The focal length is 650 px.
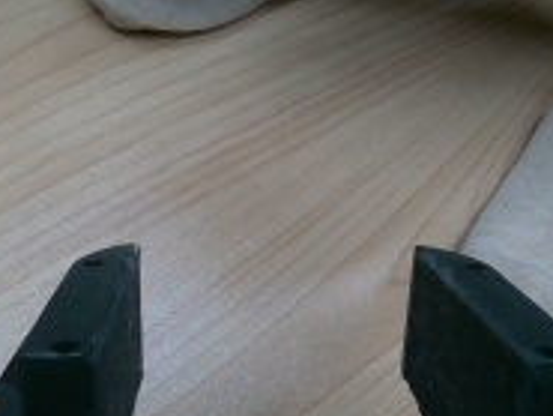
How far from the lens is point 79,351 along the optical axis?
0.07m

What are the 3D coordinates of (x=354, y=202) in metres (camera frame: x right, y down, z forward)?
(0.020, -0.001, 0.175)

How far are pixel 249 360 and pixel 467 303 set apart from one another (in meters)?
0.07

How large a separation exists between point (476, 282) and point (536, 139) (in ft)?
0.39

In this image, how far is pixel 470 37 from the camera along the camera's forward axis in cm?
22.6

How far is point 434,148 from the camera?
19.2 cm

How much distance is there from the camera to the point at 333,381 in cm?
14.3

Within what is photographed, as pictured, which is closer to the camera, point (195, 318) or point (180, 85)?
point (195, 318)

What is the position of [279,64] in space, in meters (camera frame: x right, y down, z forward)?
(0.000, -0.044, 0.205)

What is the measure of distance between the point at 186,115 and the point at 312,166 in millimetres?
39

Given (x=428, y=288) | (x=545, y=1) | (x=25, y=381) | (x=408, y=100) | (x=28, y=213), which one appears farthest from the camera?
(x=545, y=1)

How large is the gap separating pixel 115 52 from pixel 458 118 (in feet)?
0.34

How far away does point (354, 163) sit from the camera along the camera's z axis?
0.605ft

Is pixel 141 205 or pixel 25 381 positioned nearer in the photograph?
pixel 25 381

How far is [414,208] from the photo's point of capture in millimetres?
177

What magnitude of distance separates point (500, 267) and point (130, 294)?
0.10m

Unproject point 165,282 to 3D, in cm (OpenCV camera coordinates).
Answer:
(-2.6, 1.8, 15.2)

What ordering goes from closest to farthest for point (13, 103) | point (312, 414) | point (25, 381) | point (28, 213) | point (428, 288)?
point (25, 381), point (428, 288), point (312, 414), point (28, 213), point (13, 103)

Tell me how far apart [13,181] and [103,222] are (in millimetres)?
27

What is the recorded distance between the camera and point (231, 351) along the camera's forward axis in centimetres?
14.4

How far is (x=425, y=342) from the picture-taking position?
0.10 meters

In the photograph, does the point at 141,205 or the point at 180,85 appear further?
the point at 180,85

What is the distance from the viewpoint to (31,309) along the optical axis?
142mm
